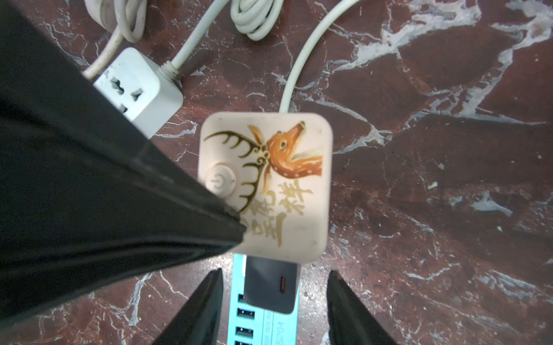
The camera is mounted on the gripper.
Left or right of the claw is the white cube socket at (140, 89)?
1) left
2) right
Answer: 1)
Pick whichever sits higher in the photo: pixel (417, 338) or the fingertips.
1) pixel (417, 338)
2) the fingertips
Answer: 2)
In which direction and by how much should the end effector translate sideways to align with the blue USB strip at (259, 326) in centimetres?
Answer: Left: 0.9cm.
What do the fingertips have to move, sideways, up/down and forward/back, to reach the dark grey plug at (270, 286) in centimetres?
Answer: Left: 0.1cm, down: 0.9cm and forward: 0.3cm.
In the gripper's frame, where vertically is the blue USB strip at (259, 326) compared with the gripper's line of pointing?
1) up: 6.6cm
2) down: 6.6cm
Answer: 2)
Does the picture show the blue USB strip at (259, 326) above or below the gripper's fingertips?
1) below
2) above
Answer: 1)
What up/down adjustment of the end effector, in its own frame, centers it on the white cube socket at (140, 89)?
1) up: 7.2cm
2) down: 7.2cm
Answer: 1)
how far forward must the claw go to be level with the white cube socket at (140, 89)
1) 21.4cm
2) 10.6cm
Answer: 2)
